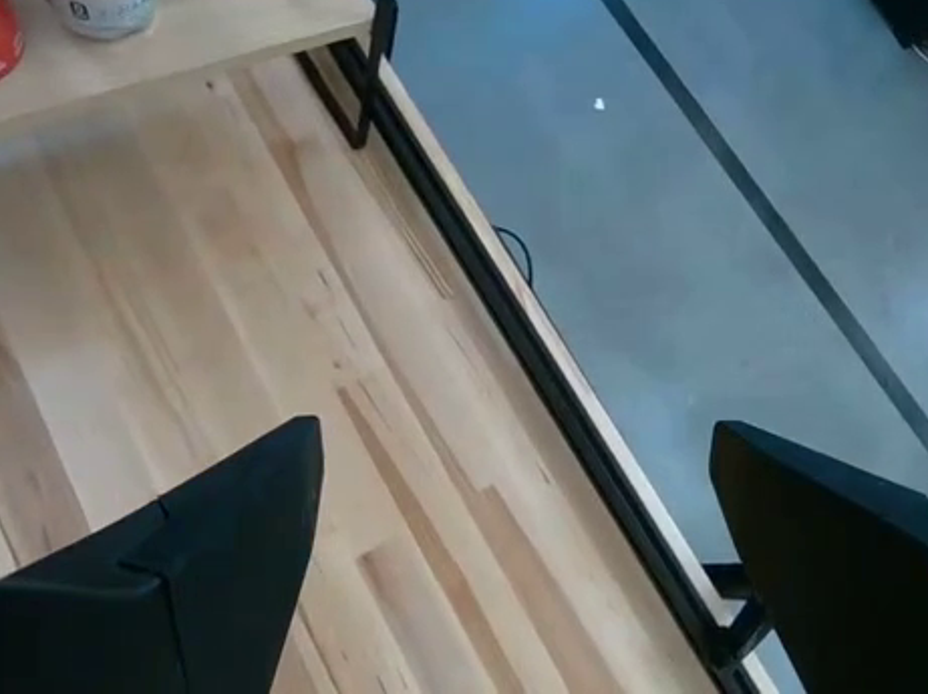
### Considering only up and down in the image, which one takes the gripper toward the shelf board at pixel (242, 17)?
Up

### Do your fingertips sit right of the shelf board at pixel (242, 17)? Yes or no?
Yes

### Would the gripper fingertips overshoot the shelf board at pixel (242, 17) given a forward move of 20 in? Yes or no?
Yes

